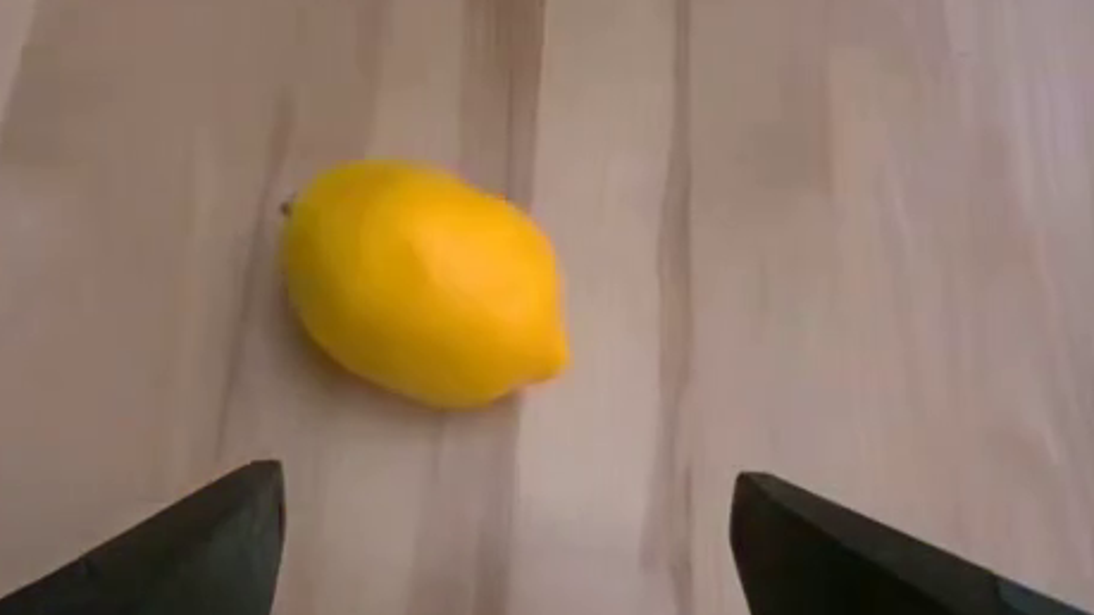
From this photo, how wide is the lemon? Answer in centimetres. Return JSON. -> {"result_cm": 4.7}
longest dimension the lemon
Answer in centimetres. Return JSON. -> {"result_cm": 6.8}
